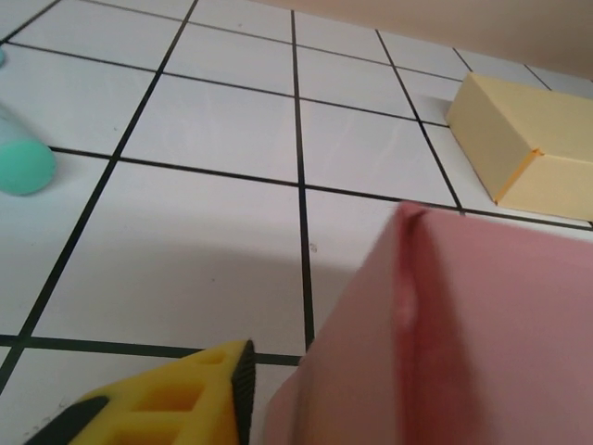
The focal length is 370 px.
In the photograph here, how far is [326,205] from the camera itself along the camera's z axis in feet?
0.65

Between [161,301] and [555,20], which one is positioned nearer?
[161,301]

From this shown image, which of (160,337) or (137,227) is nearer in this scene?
(160,337)

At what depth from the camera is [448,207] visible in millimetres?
222

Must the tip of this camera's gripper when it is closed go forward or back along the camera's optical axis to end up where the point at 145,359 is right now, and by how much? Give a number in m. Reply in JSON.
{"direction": "forward", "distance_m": 0.032}

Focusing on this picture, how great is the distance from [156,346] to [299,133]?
0.532 ft

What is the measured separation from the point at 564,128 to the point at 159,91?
267 millimetres

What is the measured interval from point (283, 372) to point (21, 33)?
0.29m

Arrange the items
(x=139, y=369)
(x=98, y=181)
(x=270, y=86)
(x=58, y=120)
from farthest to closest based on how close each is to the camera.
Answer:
1. (x=270, y=86)
2. (x=58, y=120)
3. (x=98, y=181)
4. (x=139, y=369)

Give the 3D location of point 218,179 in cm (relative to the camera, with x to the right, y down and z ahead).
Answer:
(-4.1, -2.4, 19.5)

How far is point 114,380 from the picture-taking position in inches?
4.70

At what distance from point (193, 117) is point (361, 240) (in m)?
0.13

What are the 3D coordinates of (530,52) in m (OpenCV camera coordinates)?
(0.312, -0.228, 0.481)

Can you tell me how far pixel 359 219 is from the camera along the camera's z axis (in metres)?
0.20

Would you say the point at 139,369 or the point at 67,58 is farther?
the point at 67,58

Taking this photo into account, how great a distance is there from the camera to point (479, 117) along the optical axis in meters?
0.26

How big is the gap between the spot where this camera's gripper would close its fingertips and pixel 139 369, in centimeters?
6.3

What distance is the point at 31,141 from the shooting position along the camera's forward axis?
14.8 cm

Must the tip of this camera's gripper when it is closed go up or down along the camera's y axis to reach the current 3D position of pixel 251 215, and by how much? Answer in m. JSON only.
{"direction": "up", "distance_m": 0.039}

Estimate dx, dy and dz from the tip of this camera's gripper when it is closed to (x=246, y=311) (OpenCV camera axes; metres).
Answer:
(-0.021, 0.000, 0.053)

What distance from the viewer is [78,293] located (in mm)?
136

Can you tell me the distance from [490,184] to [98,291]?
23.3 cm

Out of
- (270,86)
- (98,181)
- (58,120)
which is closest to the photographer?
(98,181)

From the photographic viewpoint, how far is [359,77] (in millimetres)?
323

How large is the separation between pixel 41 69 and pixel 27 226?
134 millimetres

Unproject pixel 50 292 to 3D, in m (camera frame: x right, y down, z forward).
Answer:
(-0.091, 0.025, 0.135)

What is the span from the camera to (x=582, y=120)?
252mm
